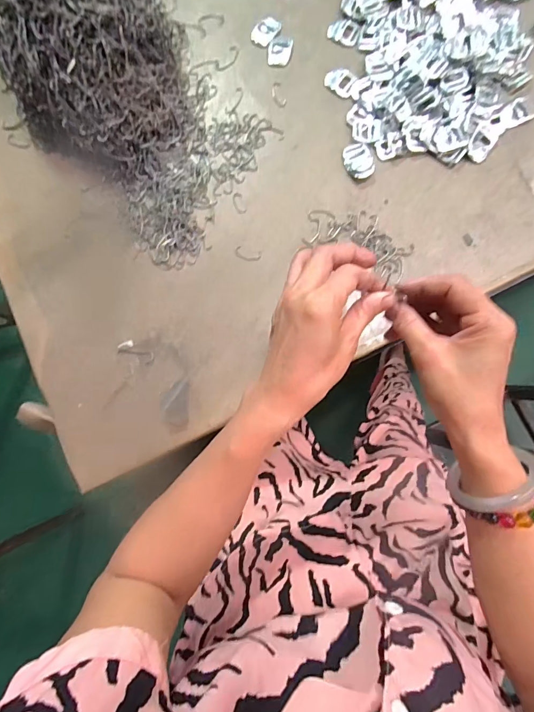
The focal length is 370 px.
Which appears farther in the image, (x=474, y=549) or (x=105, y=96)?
(x=105, y=96)

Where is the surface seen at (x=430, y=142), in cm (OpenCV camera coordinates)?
(19.3, -25.2, 43.4)

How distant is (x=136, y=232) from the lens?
45.9 centimetres

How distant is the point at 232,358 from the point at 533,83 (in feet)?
1.597

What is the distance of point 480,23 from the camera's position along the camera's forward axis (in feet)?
1.463

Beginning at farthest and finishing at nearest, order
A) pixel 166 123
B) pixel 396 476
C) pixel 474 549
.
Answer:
pixel 396 476, pixel 166 123, pixel 474 549

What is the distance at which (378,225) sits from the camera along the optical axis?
0.436 m

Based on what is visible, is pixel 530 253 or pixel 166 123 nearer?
pixel 530 253

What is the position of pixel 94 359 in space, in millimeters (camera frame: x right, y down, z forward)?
(-210, 5, 448)

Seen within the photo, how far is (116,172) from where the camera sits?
465 millimetres

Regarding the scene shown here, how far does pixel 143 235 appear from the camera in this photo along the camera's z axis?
0.459 meters

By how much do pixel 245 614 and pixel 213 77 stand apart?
623 mm

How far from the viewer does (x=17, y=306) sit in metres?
0.465

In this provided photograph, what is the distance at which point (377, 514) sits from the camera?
472 millimetres

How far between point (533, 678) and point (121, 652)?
0.286 meters

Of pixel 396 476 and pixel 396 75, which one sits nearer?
pixel 396 75

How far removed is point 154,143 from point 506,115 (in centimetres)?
42.2

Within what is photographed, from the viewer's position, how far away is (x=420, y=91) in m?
0.433

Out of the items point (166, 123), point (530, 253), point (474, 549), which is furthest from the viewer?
point (166, 123)

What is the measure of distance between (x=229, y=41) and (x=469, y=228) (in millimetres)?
397

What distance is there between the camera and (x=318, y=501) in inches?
19.15

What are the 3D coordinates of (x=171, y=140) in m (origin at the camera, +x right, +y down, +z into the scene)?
(-0.121, -0.273, 0.467)

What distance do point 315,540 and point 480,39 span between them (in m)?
0.600
